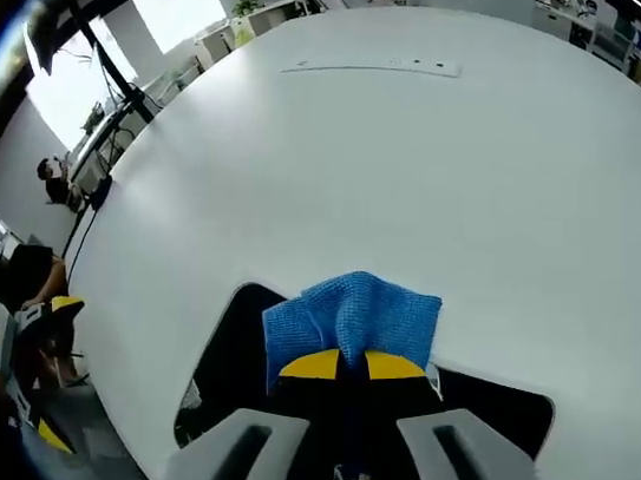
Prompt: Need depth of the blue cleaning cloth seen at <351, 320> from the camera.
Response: That's 112 mm.

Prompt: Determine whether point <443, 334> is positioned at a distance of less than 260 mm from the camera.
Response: Yes

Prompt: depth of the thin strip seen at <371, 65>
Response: Maybe 298 mm.

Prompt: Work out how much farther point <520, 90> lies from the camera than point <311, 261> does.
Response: Something like 29 mm.

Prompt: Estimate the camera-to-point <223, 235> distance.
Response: The camera is 210 mm from point <223, 235>.

